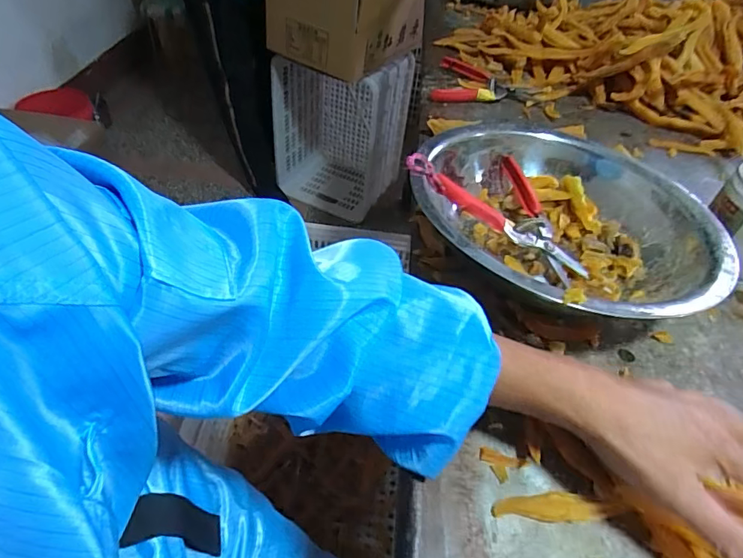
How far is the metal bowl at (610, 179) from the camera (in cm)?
45.2
